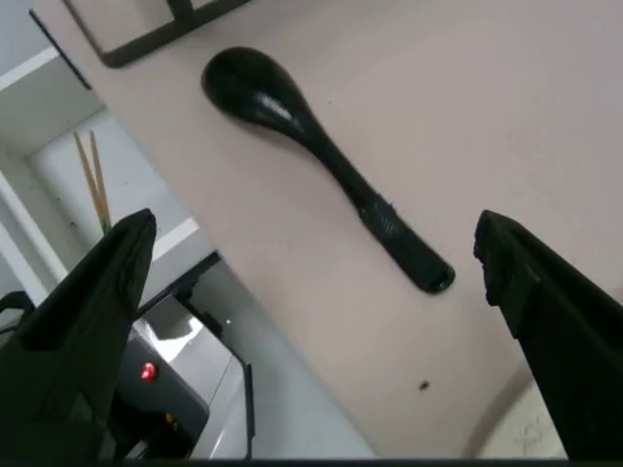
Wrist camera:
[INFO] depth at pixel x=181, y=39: 21 cm
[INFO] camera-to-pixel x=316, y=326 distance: 18 cm
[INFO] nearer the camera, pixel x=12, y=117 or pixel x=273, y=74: Pixel x=273, y=74
